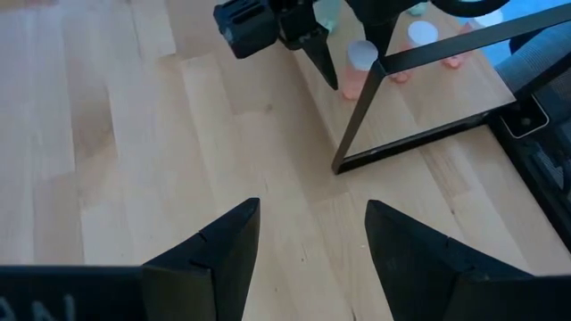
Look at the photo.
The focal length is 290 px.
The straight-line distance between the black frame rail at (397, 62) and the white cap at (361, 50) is 99 mm.
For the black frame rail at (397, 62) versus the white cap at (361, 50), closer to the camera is the black frame rail.
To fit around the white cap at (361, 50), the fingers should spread 25 mm.
